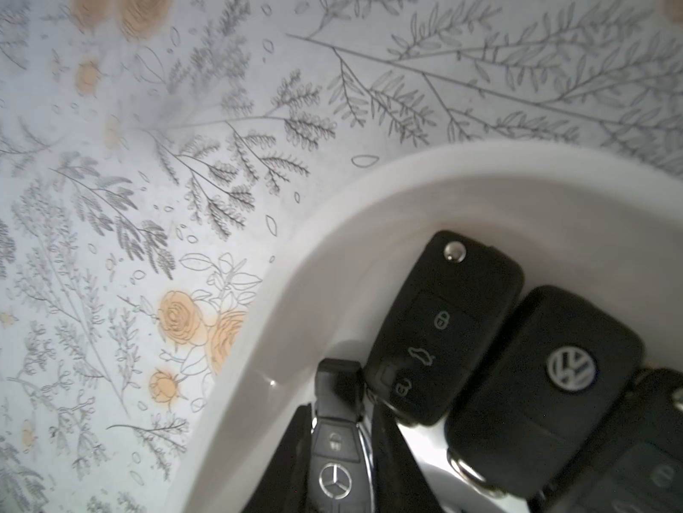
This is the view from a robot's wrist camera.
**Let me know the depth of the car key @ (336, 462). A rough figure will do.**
10 cm

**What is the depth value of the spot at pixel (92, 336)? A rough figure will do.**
18 cm

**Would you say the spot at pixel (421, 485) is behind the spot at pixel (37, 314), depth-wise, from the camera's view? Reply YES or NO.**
NO

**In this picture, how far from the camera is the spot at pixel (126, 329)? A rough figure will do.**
17 cm

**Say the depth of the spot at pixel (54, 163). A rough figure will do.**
18 cm

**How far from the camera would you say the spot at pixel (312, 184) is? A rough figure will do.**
13 cm

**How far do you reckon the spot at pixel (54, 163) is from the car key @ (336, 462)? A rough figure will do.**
23 cm

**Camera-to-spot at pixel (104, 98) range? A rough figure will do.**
17 cm

